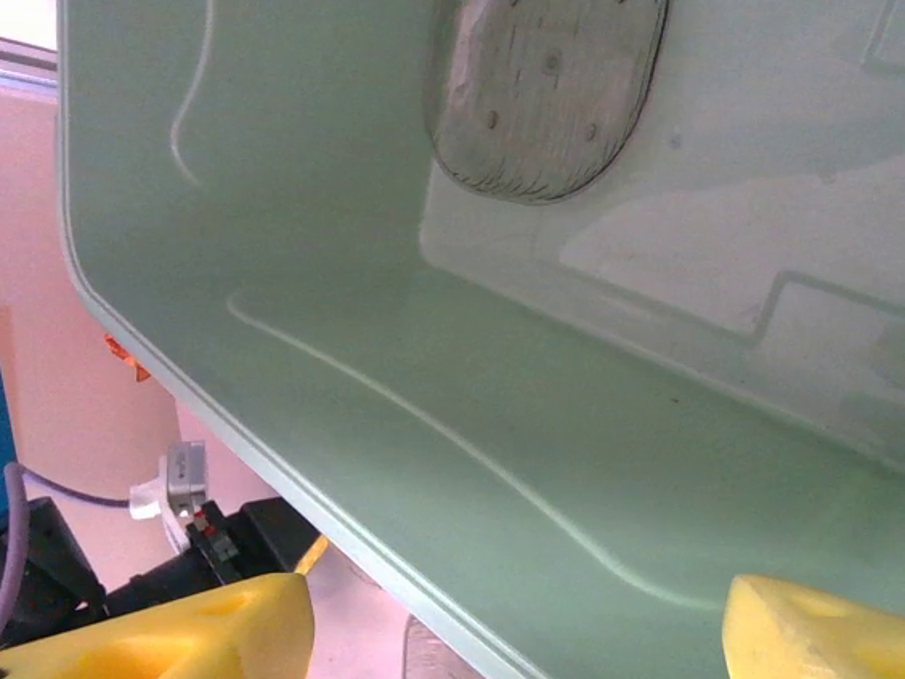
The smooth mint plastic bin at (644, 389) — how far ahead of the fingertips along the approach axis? Roughly 0.18 m.
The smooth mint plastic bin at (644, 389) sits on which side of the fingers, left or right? My answer: right.
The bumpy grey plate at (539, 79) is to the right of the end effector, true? Yes.
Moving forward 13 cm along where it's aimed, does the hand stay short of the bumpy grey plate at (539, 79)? Yes.
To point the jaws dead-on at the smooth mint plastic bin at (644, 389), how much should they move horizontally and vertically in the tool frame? Go 0.06 m right and 0.06 m down.
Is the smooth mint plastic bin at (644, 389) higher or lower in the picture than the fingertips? The smooth mint plastic bin at (644, 389) is higher in the picture.
